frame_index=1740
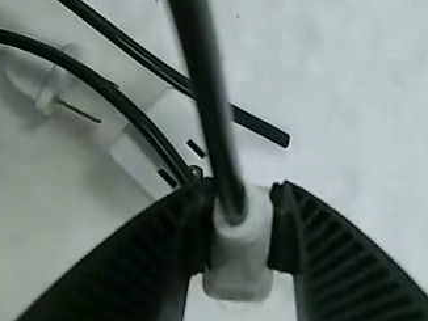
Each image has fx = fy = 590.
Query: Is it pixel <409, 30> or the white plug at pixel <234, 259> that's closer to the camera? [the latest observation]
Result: The white plug at pixel <234, 259> sits closer.
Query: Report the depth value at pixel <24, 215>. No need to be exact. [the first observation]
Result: Pixel <24, 215> sits about 8 in away.
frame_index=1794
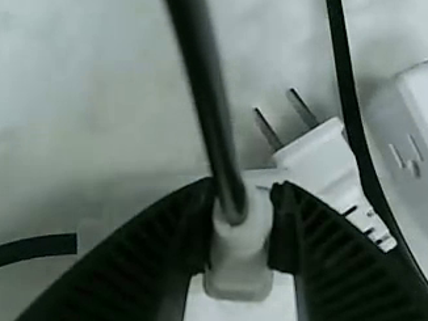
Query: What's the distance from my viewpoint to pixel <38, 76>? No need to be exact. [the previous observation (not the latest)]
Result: Around 7 in.
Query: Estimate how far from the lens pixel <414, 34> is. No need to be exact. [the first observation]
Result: 7 in.
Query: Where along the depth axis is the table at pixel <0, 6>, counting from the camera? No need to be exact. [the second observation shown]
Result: It's roughly 7 in from the lens.
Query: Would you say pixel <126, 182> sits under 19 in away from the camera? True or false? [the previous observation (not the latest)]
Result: true
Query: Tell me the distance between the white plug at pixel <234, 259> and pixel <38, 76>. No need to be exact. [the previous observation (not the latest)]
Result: I get 4 in.
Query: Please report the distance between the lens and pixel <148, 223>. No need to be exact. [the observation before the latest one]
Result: It's 5 in away.
